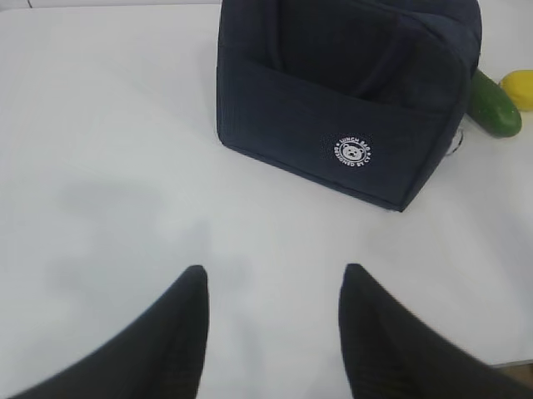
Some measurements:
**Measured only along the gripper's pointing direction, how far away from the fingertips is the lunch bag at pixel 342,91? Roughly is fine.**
About 10 inches along the axis.

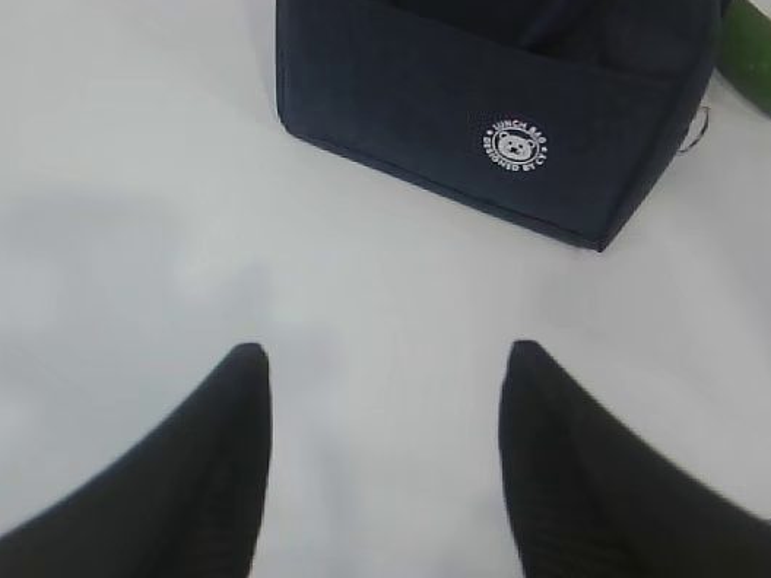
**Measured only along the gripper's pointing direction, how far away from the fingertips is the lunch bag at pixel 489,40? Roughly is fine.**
About 10 inches along the axis.

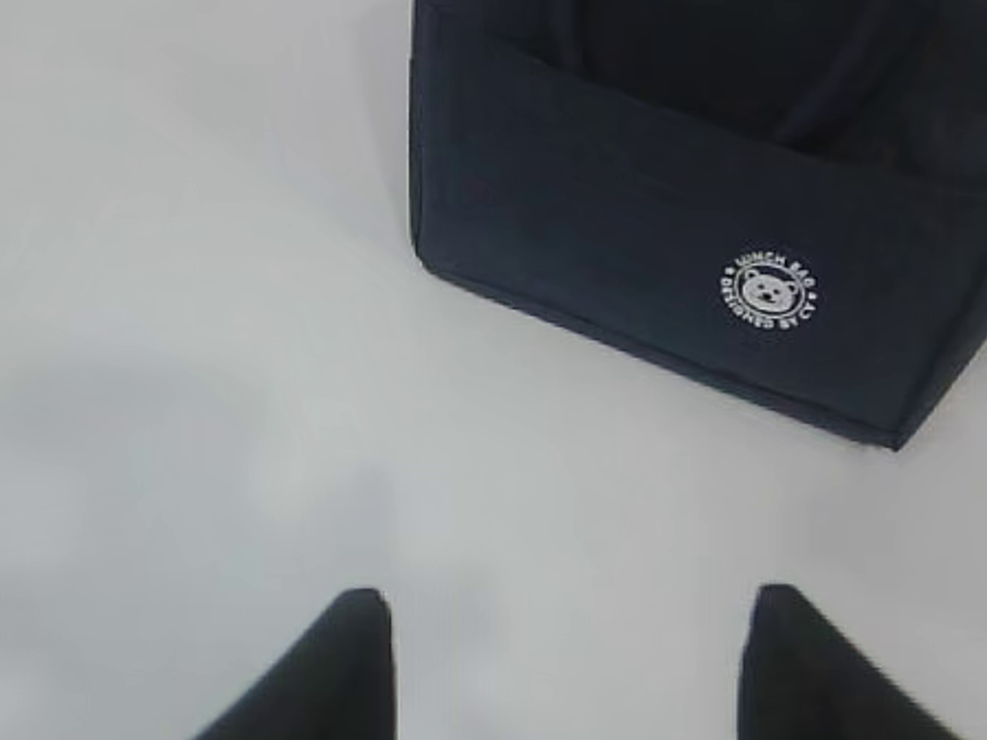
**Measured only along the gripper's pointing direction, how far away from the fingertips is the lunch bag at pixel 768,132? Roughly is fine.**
About 10 inches along the axis.

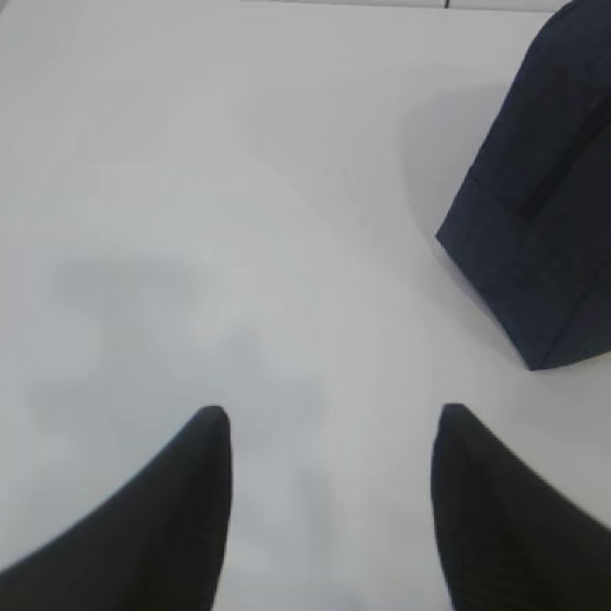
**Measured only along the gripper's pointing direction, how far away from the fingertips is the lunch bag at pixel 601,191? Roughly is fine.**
About 7 inches along the axis.

